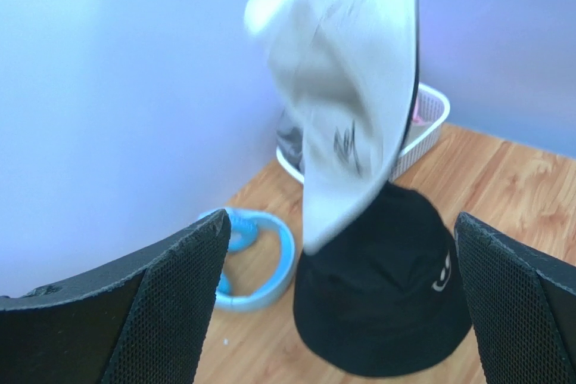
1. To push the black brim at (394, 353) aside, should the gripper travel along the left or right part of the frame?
right
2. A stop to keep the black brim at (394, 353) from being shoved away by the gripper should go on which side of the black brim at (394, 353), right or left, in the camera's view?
right
